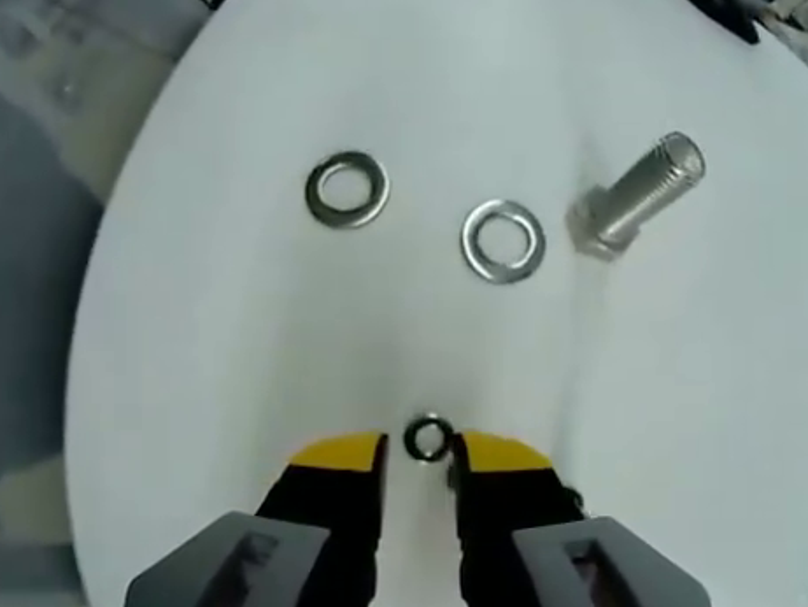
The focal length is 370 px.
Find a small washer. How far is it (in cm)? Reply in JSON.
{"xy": [333, 218], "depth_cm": 14.9}
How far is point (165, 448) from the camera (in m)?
0.123
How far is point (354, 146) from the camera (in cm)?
15.9
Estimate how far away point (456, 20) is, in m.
0.185
